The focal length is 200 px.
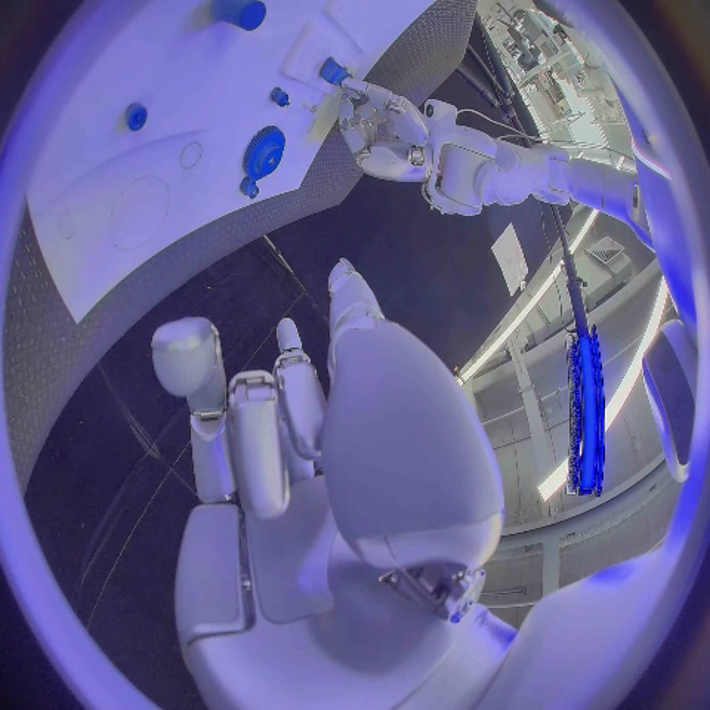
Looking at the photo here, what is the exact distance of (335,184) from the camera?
0.500 meters

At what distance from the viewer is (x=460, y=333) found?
1056 mm

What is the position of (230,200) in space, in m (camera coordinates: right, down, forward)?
(-0.157, -0.163, 0.208)

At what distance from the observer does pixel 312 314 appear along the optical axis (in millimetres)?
1015

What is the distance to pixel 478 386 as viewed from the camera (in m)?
2.644

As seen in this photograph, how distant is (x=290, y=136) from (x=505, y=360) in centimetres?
325.6

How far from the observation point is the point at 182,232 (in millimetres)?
170

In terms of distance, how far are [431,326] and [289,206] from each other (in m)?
0.914

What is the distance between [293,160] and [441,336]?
40.94 inches

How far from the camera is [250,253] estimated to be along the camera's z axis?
2.681ft

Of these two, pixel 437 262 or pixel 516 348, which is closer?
pixel 437 262

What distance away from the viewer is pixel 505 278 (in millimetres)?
918

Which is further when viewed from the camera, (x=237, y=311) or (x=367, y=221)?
(x=367, y=221)

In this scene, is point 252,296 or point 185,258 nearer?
point 185,258

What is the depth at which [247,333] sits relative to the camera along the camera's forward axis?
2.532 ft

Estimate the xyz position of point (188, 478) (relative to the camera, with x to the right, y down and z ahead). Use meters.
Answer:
(-0.581, 0.363, 0.536)

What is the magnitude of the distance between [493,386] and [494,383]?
0.141 feet

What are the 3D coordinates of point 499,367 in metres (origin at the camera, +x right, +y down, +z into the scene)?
(2.191, 0.159, 2.420)

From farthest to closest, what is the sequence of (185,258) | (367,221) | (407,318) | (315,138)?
(407,318) > (367,221) > (315,138) > (185,258)

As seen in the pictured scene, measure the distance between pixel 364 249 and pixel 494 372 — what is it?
8.656ft

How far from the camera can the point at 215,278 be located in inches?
27.31

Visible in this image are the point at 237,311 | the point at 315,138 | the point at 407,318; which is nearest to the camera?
the point at 315,138

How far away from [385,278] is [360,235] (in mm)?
219
